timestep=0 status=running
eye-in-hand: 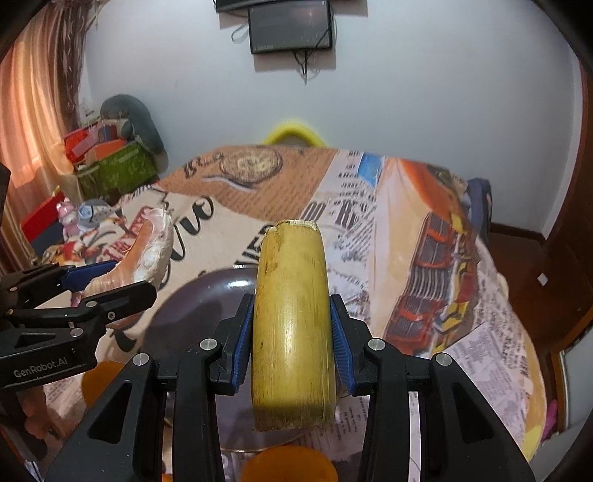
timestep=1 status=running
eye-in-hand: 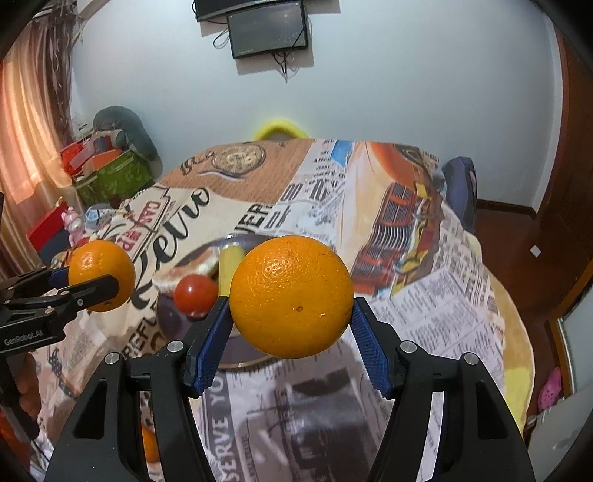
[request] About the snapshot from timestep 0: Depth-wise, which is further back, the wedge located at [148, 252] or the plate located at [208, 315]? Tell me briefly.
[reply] The plate, I'd say.
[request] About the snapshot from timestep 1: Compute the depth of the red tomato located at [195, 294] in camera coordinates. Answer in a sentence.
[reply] The depth is 21.6 centimetres.
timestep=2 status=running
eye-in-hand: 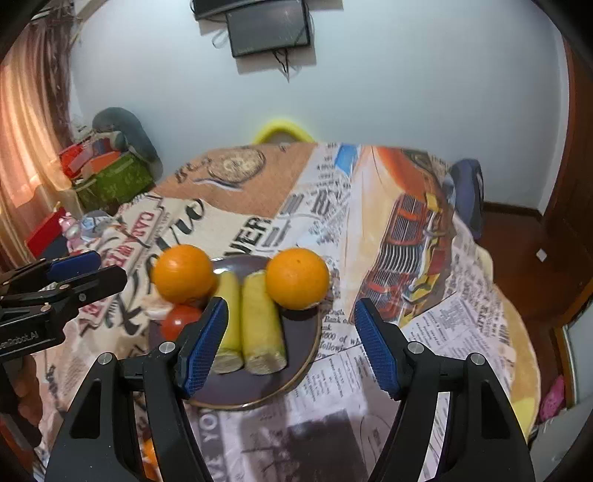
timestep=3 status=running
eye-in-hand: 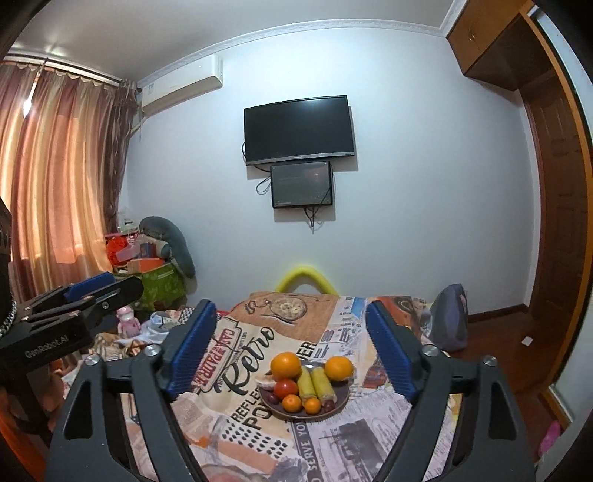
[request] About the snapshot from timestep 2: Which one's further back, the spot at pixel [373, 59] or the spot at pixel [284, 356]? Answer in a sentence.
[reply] The spot at pixel [373, 59] sits farther back.
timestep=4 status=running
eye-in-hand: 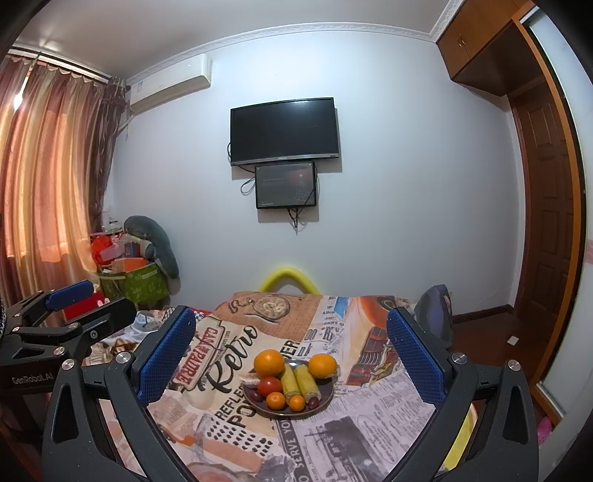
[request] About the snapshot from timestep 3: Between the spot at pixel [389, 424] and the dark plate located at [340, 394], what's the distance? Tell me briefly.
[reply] Estimated: 12.7 centimetres.
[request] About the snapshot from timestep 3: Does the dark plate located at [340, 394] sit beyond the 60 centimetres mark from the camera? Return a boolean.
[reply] False
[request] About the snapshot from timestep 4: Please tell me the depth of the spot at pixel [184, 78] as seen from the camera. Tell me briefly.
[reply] 130.5 centimetres or so.
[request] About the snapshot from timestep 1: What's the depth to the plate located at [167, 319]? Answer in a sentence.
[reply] The depth is 22.3 centimetres.
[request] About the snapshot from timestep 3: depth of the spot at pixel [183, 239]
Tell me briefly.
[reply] 162.6 centimetres or so.
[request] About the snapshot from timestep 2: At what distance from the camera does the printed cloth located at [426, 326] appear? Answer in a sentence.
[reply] The printed cloth located at [426, 326] sits about 19.7 centimetres away.
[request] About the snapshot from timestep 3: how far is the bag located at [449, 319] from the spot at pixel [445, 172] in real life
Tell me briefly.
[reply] approx 98.0 centimetres
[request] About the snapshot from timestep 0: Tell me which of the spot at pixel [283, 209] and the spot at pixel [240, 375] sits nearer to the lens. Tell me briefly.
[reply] The spot at pixel [240, 375].
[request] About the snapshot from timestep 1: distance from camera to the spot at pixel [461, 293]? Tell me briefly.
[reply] Somewhere near 21.5 centimetres.
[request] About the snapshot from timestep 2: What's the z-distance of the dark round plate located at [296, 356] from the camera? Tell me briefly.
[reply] Looks like 19.1 centimetres.
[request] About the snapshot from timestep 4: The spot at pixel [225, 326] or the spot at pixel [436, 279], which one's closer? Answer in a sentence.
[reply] That would be the spot at pixel [225, 326].
